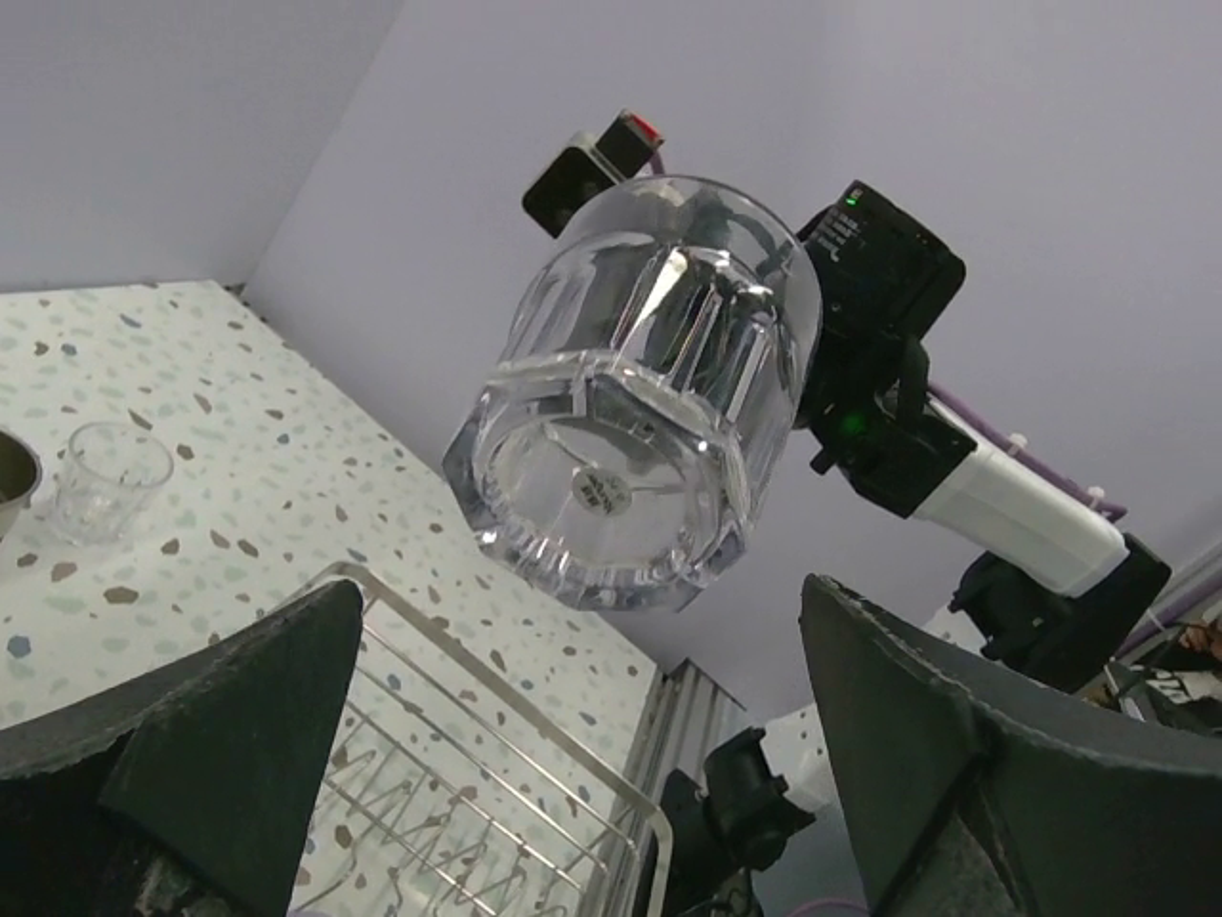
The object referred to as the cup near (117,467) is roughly 99 millimetres long.
